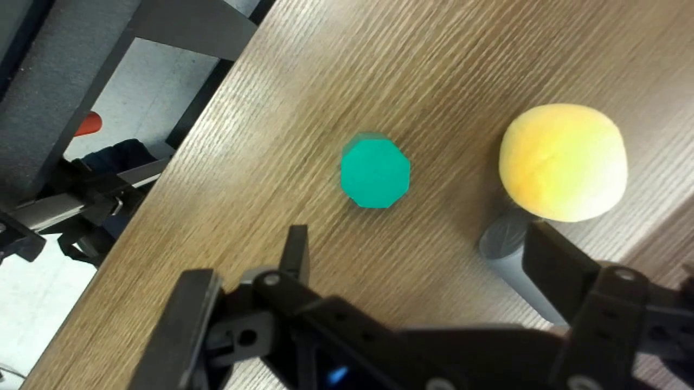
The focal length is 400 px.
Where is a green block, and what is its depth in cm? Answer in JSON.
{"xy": [374, 180], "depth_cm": 21.4}
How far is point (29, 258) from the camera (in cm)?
23.0
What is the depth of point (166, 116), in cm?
91.0
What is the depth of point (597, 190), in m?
0.194
